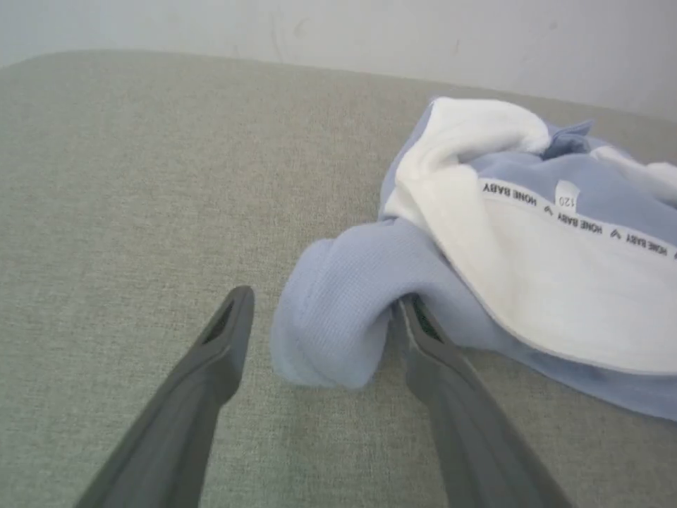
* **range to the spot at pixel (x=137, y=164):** 22.7 cm
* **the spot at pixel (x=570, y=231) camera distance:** 15.4 cm
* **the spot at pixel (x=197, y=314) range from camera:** 16.4 cm
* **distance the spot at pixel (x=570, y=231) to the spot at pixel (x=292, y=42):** 49.0 cm
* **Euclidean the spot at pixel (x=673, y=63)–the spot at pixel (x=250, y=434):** 74.6 cm
